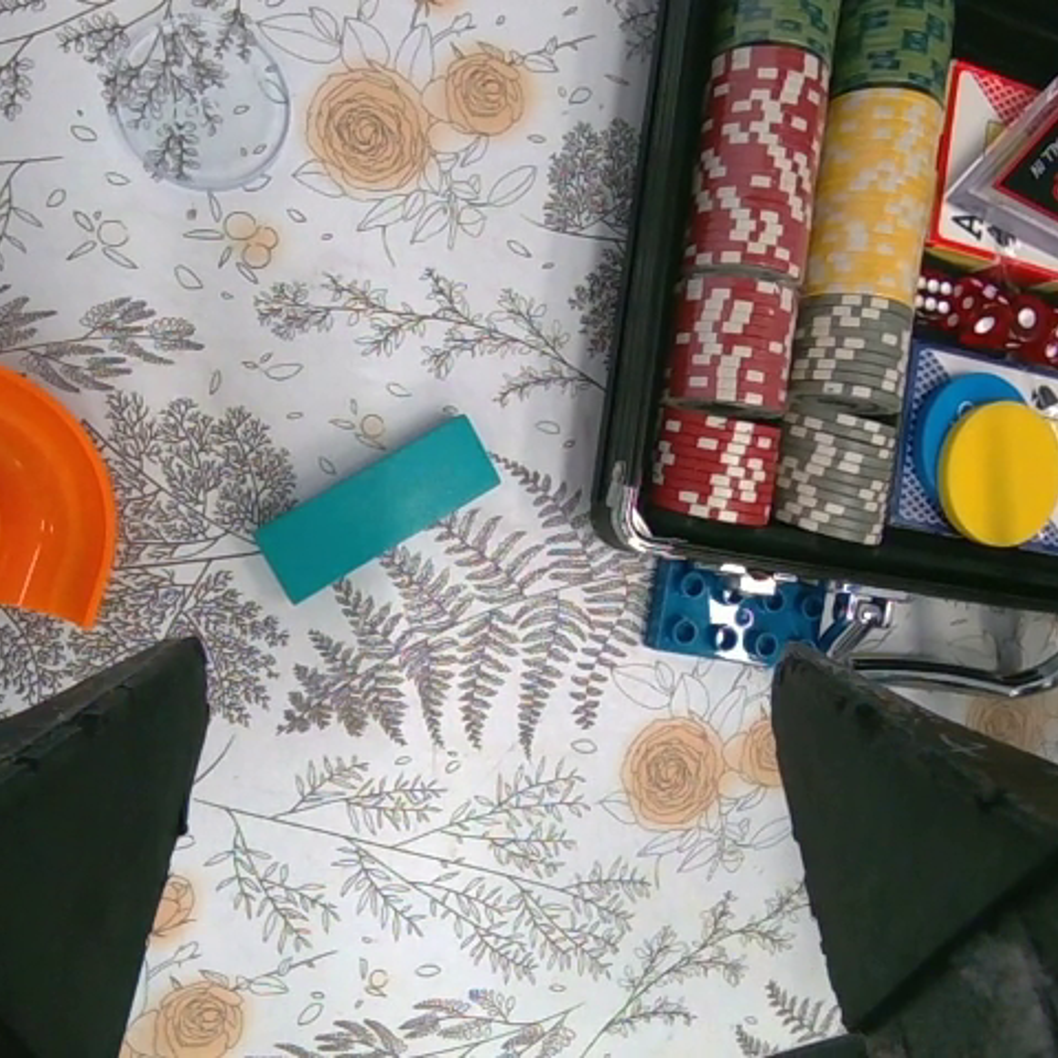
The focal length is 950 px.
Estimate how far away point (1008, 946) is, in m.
0.078
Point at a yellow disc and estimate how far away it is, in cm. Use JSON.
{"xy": [999, 463], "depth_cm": 32.2}
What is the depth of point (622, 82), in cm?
32.1
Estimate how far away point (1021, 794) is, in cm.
8.4
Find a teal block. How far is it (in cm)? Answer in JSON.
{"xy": [433, 474], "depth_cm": 29.4}
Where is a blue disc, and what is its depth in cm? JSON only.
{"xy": [973, 391], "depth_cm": 32.4}
